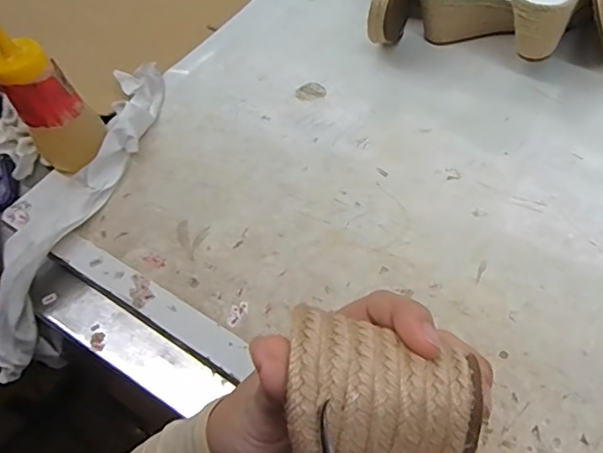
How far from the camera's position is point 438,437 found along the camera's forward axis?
18.9cm

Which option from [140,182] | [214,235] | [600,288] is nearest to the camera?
[600,288]

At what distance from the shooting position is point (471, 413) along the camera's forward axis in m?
0.188

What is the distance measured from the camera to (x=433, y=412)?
0.186m

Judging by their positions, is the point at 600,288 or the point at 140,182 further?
the point at 140,182

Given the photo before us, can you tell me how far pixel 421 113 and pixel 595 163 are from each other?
173 millimetres

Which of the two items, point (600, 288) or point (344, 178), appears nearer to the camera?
point (600, 288)

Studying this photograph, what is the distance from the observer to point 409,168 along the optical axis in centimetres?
50.5

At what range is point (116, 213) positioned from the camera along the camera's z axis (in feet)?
1.713

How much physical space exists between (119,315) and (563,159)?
0.430 meters

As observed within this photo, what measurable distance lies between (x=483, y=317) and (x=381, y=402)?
26.1 centimetres

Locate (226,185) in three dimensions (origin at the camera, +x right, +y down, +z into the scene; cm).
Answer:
(-7.0, -4.0, 52.3)

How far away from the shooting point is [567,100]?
52.1 centimetres

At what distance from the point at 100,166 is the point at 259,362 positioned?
41.3 cm

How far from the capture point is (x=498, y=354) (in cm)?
40.0

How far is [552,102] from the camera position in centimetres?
52.4

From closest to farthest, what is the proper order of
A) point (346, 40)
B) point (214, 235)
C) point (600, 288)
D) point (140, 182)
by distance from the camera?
point (600, 288), point (214, 235), point (140, 182), point (346, 40)

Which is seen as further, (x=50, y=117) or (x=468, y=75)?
(x=468, y=75)

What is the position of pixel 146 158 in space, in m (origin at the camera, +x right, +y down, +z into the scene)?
(-0.154, -0.069, 0.557)

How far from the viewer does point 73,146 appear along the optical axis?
0.572 m

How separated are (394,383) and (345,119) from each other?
0.400 metres

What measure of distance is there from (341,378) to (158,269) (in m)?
0.324

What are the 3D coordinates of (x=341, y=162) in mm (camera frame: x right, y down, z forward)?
(40, -62, 519)
